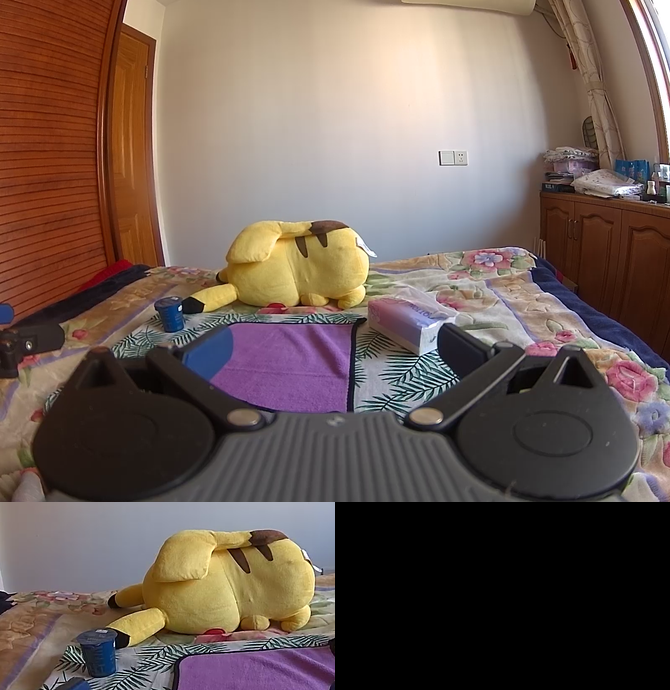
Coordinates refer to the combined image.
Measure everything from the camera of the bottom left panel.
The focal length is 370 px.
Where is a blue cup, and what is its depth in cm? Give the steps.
Position in the image: (98, 651)
Edges: (97, 629), (97, 677)
Size in the image = 677 − 629 = 48 px
Physical size ≈ 8.0 cm
Depth = focal length × physical size ÷ size in the image = 370 × 8.0 ÷ 48 = 61.7 cm
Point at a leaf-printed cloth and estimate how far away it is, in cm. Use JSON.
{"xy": [130, 688], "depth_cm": 54.5}
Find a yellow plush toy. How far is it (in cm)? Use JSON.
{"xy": [224, 584], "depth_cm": 77.8}
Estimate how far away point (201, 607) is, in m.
0.757
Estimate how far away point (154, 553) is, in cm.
181.3
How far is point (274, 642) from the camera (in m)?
0.681
